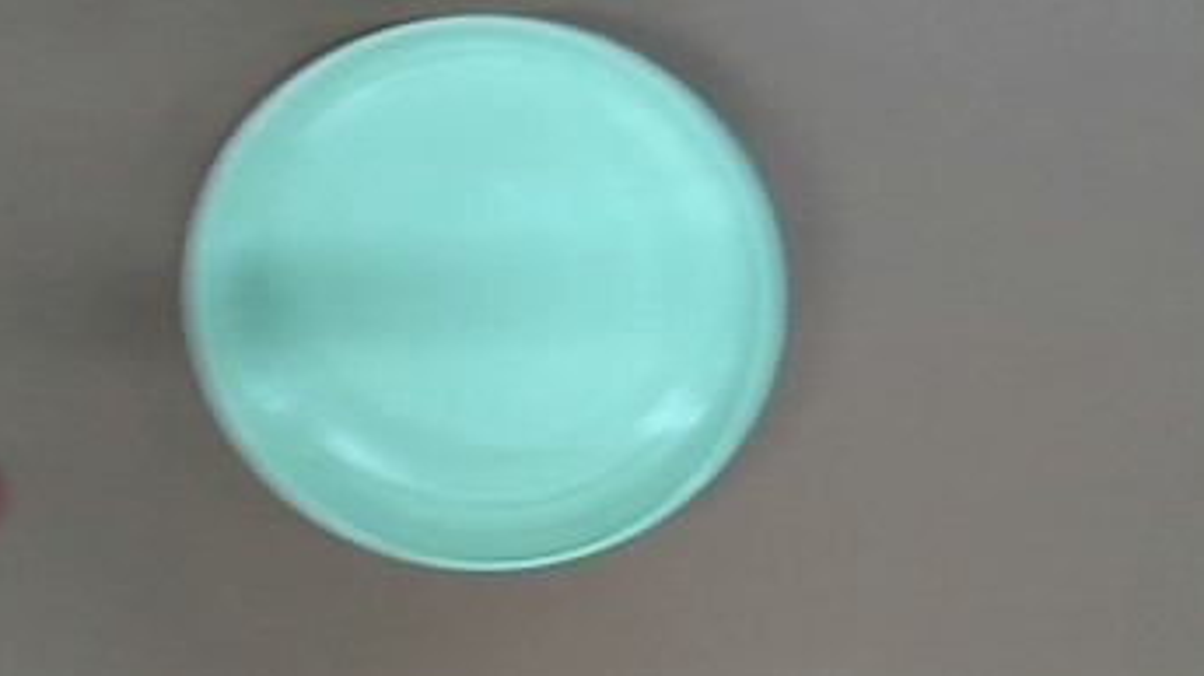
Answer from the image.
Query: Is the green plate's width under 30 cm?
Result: yes
